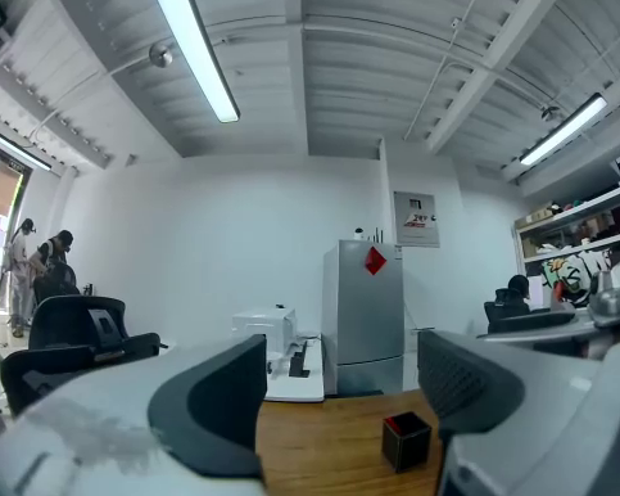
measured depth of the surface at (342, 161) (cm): 205.3
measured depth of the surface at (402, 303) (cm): 125.5
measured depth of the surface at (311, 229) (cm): 190.9
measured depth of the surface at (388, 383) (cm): 114.0
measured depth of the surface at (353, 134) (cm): 193.9
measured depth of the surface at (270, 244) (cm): 190.3
